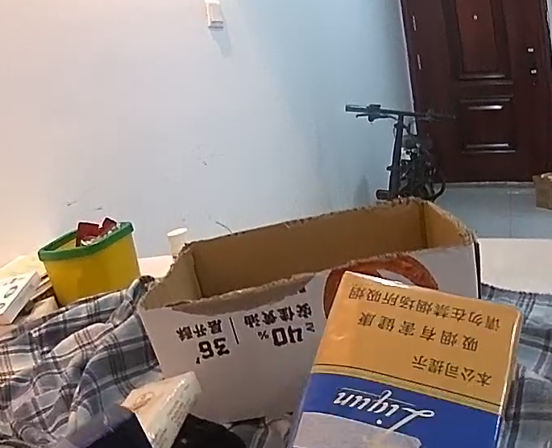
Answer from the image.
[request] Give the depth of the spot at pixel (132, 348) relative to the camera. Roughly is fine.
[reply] 0.42 m.
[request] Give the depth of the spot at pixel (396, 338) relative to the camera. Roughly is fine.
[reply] 0.12 m.
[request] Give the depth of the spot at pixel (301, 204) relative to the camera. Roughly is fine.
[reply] 2.04 m.
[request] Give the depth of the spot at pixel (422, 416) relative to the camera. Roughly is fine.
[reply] 0.10 m.
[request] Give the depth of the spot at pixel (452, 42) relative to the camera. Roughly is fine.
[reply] 3.82 m.
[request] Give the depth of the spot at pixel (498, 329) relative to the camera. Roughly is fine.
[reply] 0.12 m.
